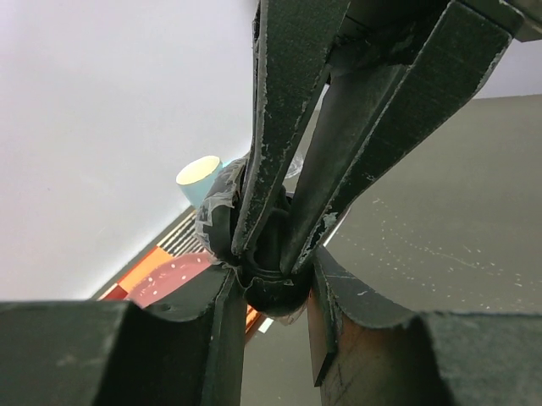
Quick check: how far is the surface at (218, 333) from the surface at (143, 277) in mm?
541
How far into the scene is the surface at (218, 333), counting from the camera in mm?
66
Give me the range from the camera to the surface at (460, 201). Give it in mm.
446
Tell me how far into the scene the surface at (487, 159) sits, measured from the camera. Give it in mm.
491
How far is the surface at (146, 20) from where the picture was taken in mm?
636
